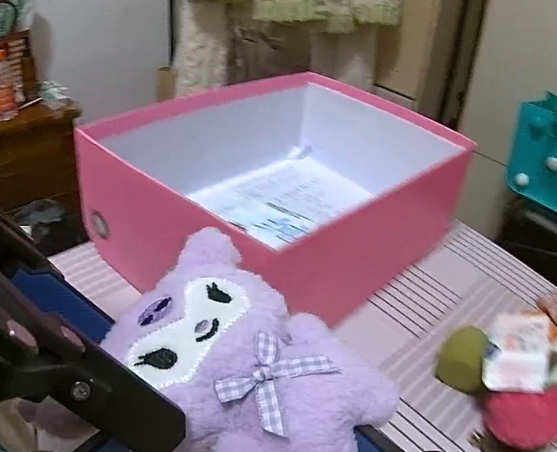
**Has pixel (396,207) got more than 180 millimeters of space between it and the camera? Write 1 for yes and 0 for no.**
1

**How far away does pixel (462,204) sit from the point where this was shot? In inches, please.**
Approx. 48.1 inches.

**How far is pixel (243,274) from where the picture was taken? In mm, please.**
Approx. 172 millimeters.

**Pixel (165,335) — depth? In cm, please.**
Approx. 14.7 centimeters.

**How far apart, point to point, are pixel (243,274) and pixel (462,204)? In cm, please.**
Approx. 116.2 centimeters.

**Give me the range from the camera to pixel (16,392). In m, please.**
Approx. 0.081 meters.

